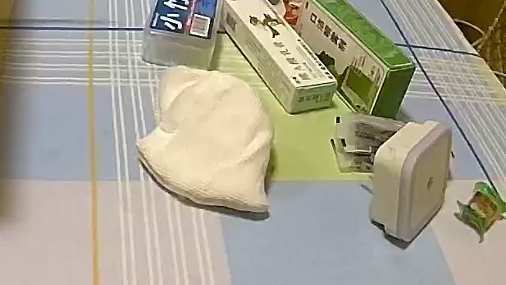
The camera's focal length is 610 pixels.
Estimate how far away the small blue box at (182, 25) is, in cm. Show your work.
True size ~ 5.5 cm
Edge pixels: (148, 19), (216, 32)
Size in the image = sqrt((216 - 148)**2 + (32 - 19)**2) = 69 px
Distance = focal length * true size / size in the image = 610 * 5.5 / 69 = 48.6 cm
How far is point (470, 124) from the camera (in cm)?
49.5
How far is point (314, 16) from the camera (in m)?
0.495
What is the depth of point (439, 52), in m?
0.571
